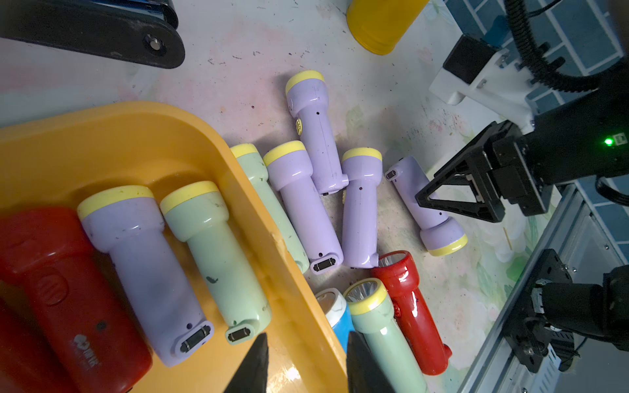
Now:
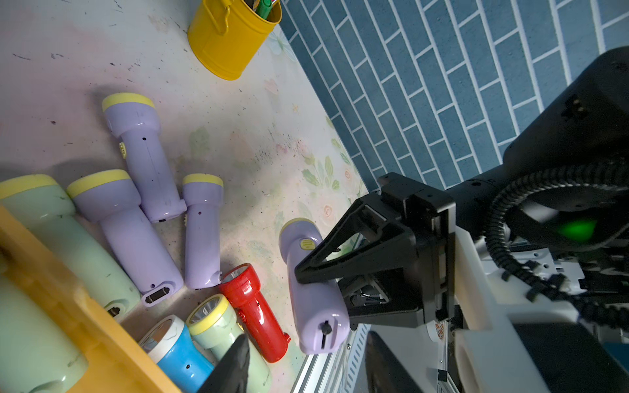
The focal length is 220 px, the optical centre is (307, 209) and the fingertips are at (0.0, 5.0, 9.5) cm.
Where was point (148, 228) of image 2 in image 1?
[318, 198]
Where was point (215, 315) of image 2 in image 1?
[374, 299]
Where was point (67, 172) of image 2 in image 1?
[261, 146]
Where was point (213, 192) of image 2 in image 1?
[374, 167]
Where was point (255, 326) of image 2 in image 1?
[410, 325]
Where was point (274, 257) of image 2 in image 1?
[426, 251]
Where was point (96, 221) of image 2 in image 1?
[280, 188]
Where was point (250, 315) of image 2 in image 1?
[406, 310]
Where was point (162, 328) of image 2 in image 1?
[326, 299]
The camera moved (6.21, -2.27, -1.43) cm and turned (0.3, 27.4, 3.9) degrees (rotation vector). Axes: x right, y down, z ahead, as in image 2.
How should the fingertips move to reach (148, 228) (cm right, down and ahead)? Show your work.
Same point in image 1: (318, 198)
Lens distortion: small
Without the rotation = (318, 198) rotated by (-0.3, -27.4, -3.9) degrees = (206, 201)
Shift in x = 206 - 148 = 58 px
Pixels from centre = 206 - 307 = -101 px
Depth = (focal length * move right - pixels from centre * move ahead) / shift = (220 * 6.21 - (-101) * (-1.43)) / 58 = (1366.2 - 144.43) / 58 = 1221.77 / 58 = 21.1 cm
Right of the camera ~ -15.2 cm
Down from the camera ~ 1.6 cm
Offset = (right, down, depth) - fingertips = (-15.2, 1.6, 21.1) - (0.0, 5.0, 9.5) = (-15.2, -3.4, 11.6) cm
Would the fingertips close on that exact spot? no
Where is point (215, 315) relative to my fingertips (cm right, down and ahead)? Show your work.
Same point in image 1: (374, 299)
Lens distortion: small
Without the rotation = (374, 299) rotated by (-0.3, -27.4, -3.9) degrees = (272, 296)
Shift in x = 272 - 215 = 57 px
Pixels from centre = 272 - 307 = -35 px
Depth = (focal length * move right - pixels from centre * move ahead) / shift = (220 * 6.21 - (-35) * (-1.43)) / 57 = (1366.2 - 50.05) / 57 = 1316.15 / 57 = 23.1 cm
Right of the camera ~ -9.7 cm
Down from the camera ~ 10.3 cm
Offset = (right, down, depth) - fingertips = (-9.7, 10.3, 23.1) - (0.0, 5.0, 9.5) = (-9.7, 5.3, 13.6) cm
Would the fingertips close on that exact spot? no
